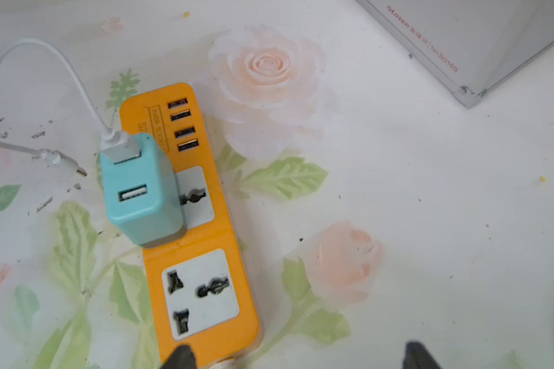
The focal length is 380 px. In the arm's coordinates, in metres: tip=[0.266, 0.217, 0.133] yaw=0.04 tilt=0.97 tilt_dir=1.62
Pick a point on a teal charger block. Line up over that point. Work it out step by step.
Teal charger block: pixel (143, 205)
Spot straight below the gripper: (299, 362)
Error right in the picture ≈ -0.073 m
Error up in the picture ≈ 0.058 m
Picture right, in the arm's axes = (cos(yaw), sin(yaw)) = (cos(0.04), sin(0.04)) = (0.999, 0.040)
Picture up, in the arm's axes = (-sin(yaw), cos(yaw)) = (-0.040, 0.999)
Move = error right × picture right + error up × picture up = -0.073 × (0.999, 0.040) + 0.058 × (-0.040, 0.999) = (-0.075, 0.055) m
Target = tip + move = (0.266, 0.217) + (-0.075, 0.055) = (0.191, 0.272) m
Length of the move = √((-0.075)² + 0.055²) = 0.093 m
Lined up before the move (within 0.02 m)? 0.093 ≥ 0.02, so no
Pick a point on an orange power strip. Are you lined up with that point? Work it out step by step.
Orange power strip: pixel (162, 111)
Spot straight below the gripper: (299, 362)
Error right in the picture ≈ -0.089 m
Error up in the picture ≈ 0.130 m
Picture right, in the arm's axes = (cos(yaw), sin(yaw)) = (cos(0.04), sin(0.04)) = (0.999, 0.040)
Picture up, in the arm's axes = (-sin(yaw), cos(yaw)) = (-0.040, 0.999)
Move = error right × picture right + error up × picture up = -0.089 × (0.999, 0.040) + 0.130 × (-0.040, 0.999) = (-0.094, 0.126) m
Target = tip + move = (0.266, 0.217) + (-0.094, 0.126) = (0.172, 0.343) m
Length of the move = √((-0.094)² + 0.126²) = 0.157 m
Lined up (within 0.02 m)? 0.157 ≥ 0.02, so no
